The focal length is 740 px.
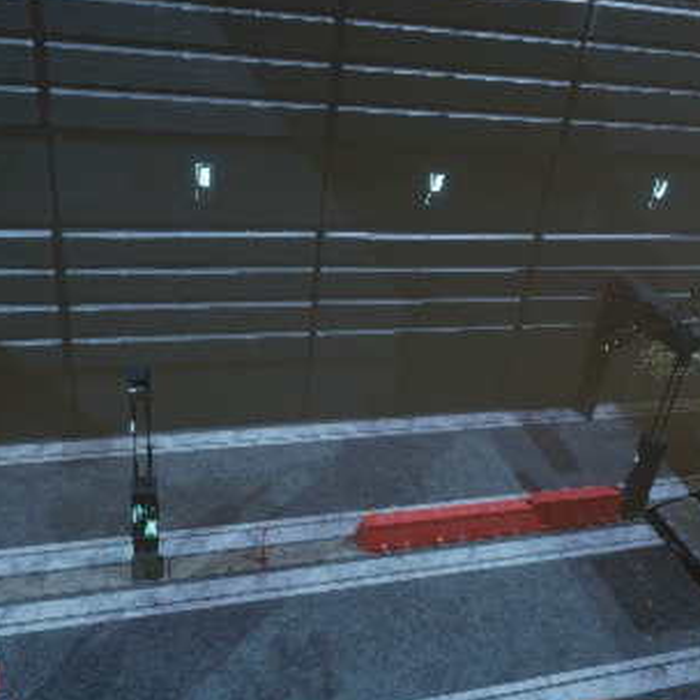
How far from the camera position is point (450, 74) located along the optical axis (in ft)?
54.6

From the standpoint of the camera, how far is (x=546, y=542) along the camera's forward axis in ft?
60.0

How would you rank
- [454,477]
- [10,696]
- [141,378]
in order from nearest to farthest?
[141,378]
[10,696]
[454,477]

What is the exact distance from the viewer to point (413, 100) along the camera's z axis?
16.7 m

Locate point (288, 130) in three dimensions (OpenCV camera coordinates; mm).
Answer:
(-1335, -5029, 16530)

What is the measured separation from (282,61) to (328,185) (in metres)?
3.15

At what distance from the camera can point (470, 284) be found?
782 inches

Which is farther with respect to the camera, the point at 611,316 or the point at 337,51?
the point at 611,316

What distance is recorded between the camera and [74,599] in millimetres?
15871

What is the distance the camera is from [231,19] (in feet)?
49.3

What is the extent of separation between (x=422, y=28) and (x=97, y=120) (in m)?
7.31

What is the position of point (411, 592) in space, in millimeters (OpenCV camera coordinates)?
(1414, 5316, 16643)

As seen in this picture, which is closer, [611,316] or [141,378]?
[141,378]

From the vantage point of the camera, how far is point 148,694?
14.2 metres

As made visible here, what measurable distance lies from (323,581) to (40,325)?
8.87m

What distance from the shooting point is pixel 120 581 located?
53.4 feet

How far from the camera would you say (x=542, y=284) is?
67.0ft

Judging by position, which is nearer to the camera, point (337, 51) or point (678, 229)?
point (337, 51)

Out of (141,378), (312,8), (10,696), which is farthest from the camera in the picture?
(312,8)

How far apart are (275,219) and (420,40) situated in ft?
17.7

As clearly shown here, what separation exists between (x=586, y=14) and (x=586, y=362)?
10104 millimetres

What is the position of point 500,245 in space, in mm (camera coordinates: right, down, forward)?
(4103, -2855, 19413)

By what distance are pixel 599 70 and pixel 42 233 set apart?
537 inches
